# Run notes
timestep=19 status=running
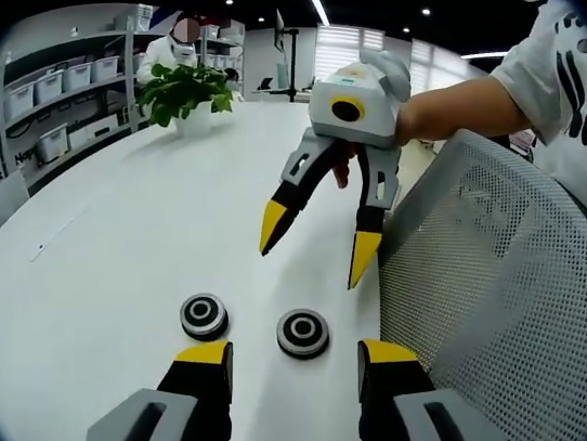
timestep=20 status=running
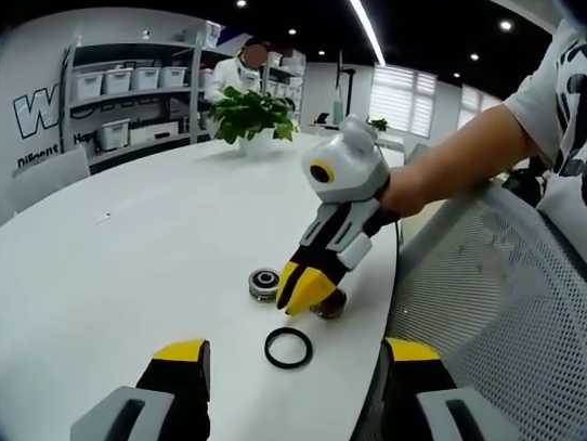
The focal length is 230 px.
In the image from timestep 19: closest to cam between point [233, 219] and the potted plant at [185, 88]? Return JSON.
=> {"estimate": "point [233, 219]"}
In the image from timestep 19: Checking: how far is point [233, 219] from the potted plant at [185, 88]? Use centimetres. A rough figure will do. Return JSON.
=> {"estimate_cm": 60}
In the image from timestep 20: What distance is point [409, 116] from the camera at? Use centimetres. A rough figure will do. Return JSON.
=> {"estimate_cm": 451}
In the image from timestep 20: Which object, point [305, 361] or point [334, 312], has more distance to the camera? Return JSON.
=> {"estimate": "point [334, 312]"}
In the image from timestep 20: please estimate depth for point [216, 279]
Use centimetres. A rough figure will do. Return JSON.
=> {"estimate_cm": 28}
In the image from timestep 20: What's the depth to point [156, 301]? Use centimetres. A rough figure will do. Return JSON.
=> {"estimate_cm": 23}
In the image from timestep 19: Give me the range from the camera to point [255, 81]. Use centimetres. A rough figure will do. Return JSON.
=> {"estimate_cm": 466}
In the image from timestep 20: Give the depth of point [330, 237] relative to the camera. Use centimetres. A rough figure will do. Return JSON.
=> {"estimate_cm": 24}
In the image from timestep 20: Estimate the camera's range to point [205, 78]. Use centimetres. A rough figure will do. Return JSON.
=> {"estimate_cm": 220}
